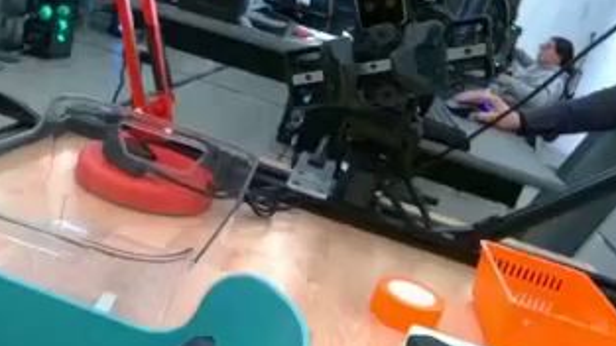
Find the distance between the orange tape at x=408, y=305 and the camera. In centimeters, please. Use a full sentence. The estimated depth of the orange tape at x=408, y=305 from the camera is 53.0 centimetres.
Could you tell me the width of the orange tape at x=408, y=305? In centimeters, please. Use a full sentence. Measured across, the orange tape at x=408, y=305 comes to 5.8 centimetres.
